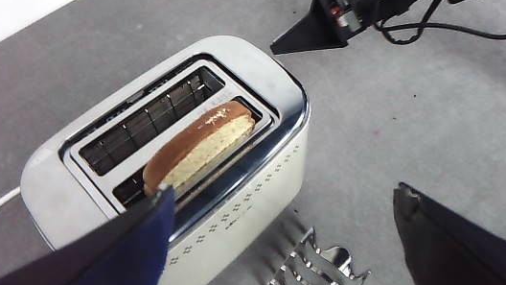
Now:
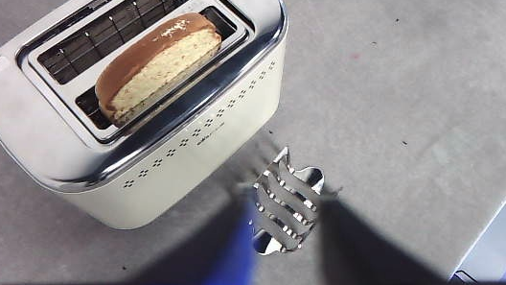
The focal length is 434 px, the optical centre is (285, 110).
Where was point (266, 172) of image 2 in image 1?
[293, 253]
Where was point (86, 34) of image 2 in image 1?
[124, 126]
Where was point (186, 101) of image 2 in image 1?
[216, 187]
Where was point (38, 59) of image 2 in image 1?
[79, 152]
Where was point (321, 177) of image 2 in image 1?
[348, 257]
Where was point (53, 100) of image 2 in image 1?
[91, 191]
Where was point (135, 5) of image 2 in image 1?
[168, 97]
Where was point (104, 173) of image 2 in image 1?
hidden
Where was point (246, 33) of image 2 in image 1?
[271, 119]
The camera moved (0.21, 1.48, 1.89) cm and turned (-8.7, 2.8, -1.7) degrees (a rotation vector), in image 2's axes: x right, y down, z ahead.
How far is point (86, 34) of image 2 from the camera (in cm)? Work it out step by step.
In image 1: (124, 126)
Lens distortion: small
Corrected for the turn = (124, 126) rotated by (8.7, -2.8, 1.7) degrees = (99, 54)
Parallax in y = 54 - 34 = 20 px
Pixels from centre = 54 - 110 = -56 px
Depth = (focal length · move down - pixels from centre · move ahead) / parallax = (434 · 1.48 - (-56) · 1.89) / 20 = (642.32 - (-105.84)) / 20 = 748.16 / 20 = 37.4 cm
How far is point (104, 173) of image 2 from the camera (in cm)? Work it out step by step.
In image 1: hidden, so can't triangulate
Estimated depth ≈ 32.3 cm
